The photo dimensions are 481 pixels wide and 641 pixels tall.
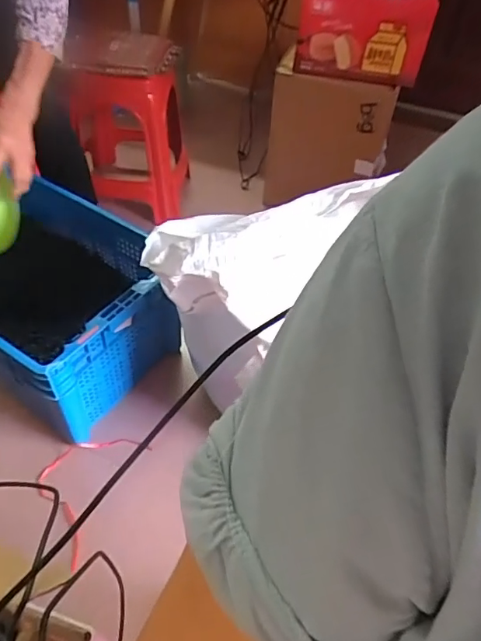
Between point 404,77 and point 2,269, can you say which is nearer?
point 2,269

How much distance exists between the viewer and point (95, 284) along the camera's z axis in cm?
128.5

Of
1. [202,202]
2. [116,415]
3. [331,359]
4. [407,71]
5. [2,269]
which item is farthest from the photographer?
[202,202]

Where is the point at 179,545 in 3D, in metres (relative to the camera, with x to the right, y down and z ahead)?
(-0.122, 0.444, 1.005)

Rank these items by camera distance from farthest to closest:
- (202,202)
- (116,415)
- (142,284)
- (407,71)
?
(202,202) → (407,71) → (116,415) → (142,284)

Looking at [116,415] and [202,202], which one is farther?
[202,202]

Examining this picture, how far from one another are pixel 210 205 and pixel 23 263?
77.9 cm

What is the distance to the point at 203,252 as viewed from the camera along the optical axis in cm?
67.5

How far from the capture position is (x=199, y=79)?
240.0cm

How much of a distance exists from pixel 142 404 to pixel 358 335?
103.6 cm

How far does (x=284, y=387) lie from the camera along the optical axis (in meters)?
0.20

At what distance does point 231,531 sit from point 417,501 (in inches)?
3.19

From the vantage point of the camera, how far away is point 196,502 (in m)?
0.21

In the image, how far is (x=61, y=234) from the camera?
4.044 feet

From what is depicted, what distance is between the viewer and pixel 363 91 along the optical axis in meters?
1.41

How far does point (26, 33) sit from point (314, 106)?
84.2cm

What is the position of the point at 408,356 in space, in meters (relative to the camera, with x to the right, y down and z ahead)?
(0.050, 0.011, 0.150)

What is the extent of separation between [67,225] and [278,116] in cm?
67.8

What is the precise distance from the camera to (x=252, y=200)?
1.85 m

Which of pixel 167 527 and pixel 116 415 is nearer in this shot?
pixel 167 527

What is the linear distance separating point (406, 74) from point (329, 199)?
840 mm

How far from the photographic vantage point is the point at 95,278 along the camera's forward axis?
1.28 meters

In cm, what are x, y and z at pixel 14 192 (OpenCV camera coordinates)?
(-36.7, -20.8, 82.6)
